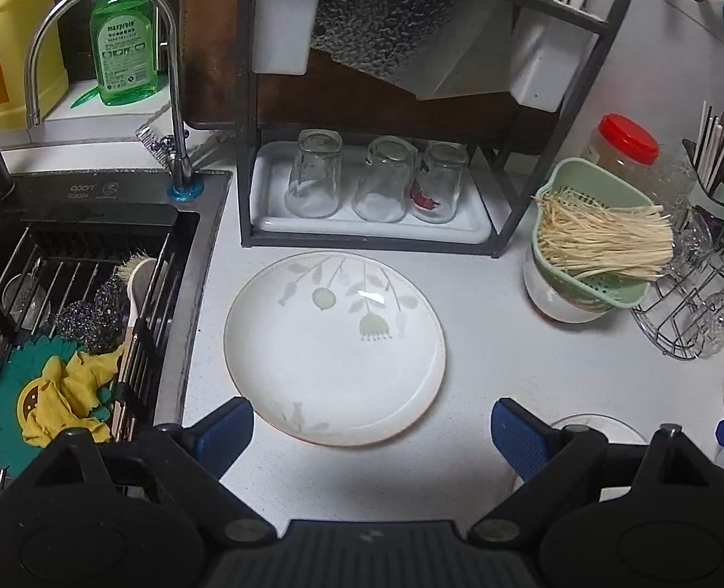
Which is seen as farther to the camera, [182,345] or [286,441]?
[182,345]

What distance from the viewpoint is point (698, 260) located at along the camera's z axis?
429 mm

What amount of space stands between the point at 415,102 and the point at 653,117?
38.4cm

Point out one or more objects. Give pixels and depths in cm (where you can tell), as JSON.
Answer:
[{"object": "dish rack", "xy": [365, 243]}, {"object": "sink", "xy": [61, 219], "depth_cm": 41.9}, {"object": "white floral plate", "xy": [334, 346], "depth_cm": 37.9}, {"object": "wire glass stand", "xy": [704, 310]}]

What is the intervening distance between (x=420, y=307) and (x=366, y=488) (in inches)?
6.56

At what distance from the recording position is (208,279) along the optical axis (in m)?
0.401

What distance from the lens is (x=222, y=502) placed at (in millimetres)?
67

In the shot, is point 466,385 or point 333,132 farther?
point 333,132

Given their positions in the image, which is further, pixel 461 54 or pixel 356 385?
pixel 356 385

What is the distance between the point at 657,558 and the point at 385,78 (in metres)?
0.344

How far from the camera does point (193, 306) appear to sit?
1.249 feet

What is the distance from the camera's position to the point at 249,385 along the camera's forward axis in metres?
0.321

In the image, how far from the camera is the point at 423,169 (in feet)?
1.509

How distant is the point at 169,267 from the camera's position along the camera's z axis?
422 millimetres

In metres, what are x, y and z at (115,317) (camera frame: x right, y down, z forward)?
(-0.266, 0.024, 0.407)

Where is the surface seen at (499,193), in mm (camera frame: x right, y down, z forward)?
(185, -138, 548)

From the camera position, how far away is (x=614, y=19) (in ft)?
0.815

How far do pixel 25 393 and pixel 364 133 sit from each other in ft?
1.562
